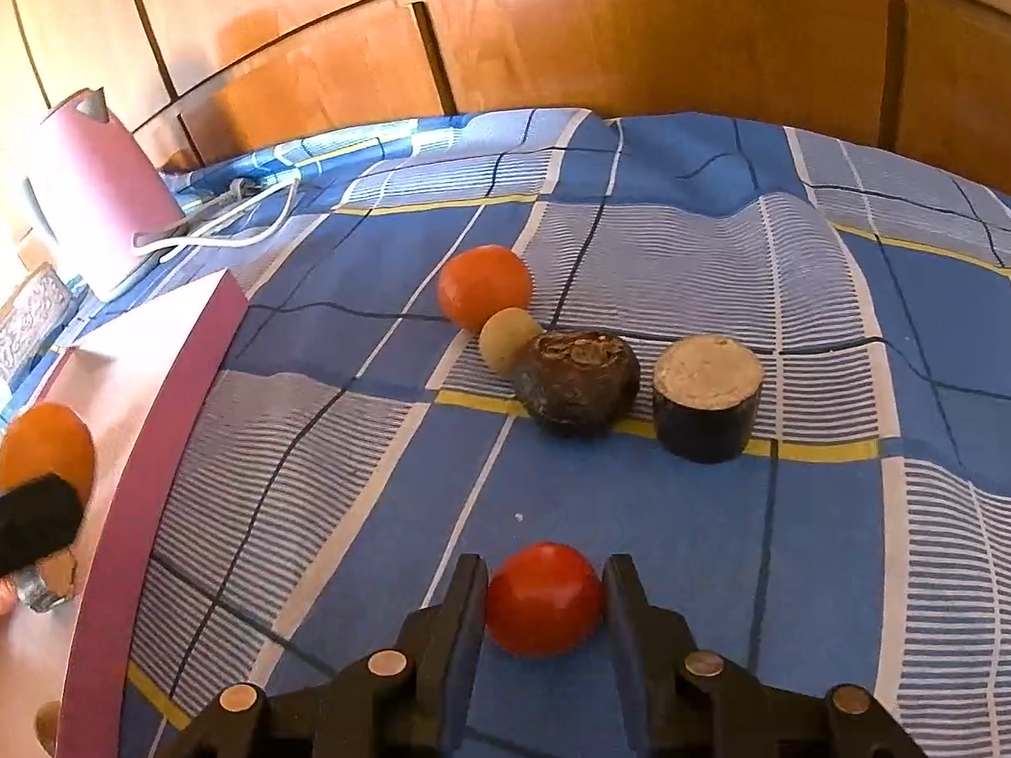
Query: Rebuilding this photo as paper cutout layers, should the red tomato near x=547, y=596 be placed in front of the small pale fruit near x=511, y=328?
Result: Yes
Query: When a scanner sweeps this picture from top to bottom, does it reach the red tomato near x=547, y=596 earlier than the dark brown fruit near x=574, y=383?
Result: No
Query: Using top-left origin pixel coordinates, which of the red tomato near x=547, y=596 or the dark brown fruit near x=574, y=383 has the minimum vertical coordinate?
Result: The dark brown fruit
